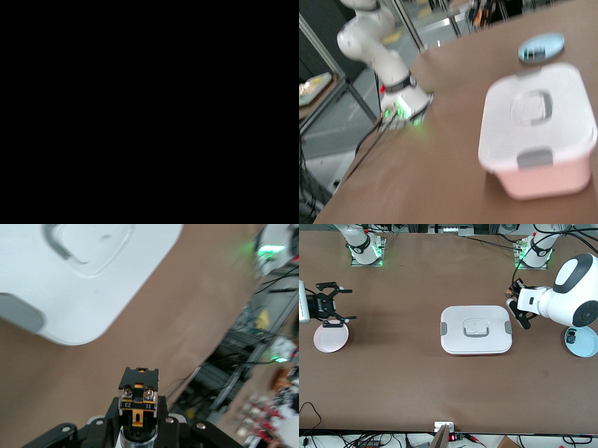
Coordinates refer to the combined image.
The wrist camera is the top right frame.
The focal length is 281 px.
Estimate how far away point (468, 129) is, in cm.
90.1
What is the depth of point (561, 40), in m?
1.045
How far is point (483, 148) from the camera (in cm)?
55.8
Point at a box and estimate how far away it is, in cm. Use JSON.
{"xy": [538, 126], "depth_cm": 53.8}
